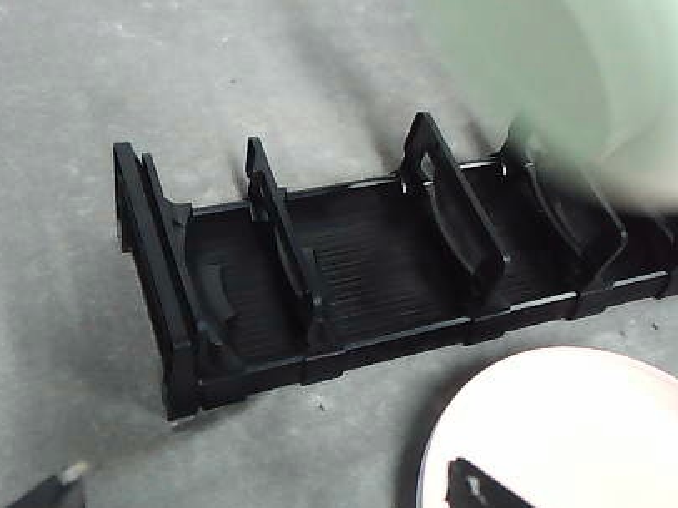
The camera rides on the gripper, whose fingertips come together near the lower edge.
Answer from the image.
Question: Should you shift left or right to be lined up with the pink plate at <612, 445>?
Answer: right

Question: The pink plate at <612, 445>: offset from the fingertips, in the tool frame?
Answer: 18.5 centimetres to the right, 14.5 centimetres down, 25.4 centimetres forward

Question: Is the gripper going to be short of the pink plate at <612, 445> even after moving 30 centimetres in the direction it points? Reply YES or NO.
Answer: NO

